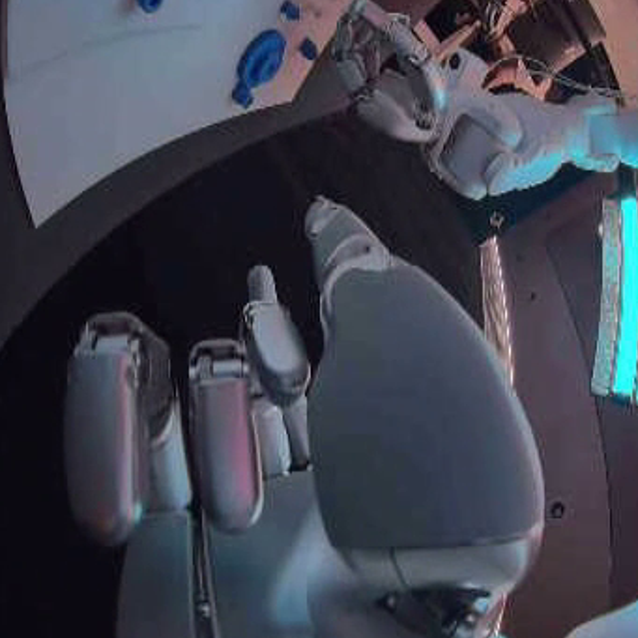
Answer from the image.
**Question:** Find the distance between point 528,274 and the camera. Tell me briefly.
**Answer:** Roughly 178.8 cm.

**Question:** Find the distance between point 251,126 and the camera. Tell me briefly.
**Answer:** Roughly 35.7 cm.

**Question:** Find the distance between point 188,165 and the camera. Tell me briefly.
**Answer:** Roughly 28.9 cm.

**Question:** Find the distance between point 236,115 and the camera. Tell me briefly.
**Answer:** Roughly 27.6 cm.

